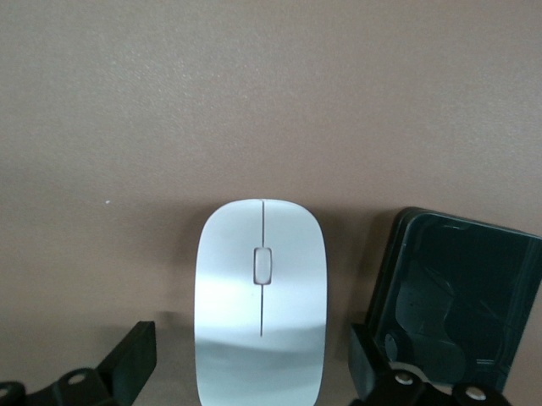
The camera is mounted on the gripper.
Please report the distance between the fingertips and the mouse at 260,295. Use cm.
3.1

